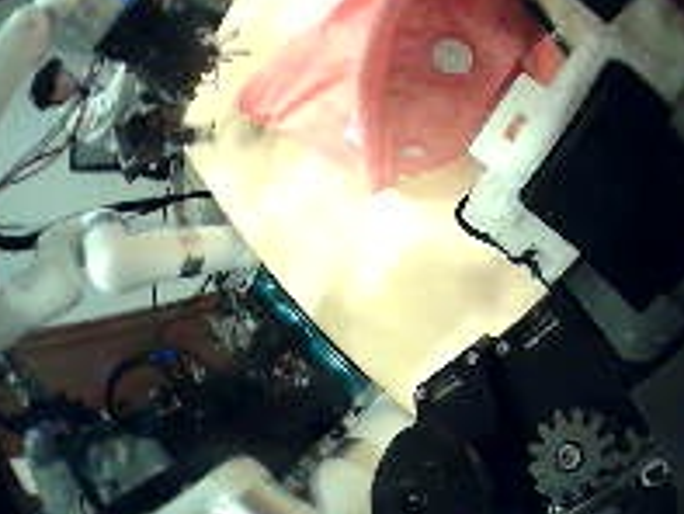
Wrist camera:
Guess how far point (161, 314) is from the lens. approx. 1533 millimeters
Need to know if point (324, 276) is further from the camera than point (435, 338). yes
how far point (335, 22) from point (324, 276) approx. 380 millimeters
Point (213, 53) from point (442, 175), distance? approx. 359 millimeters
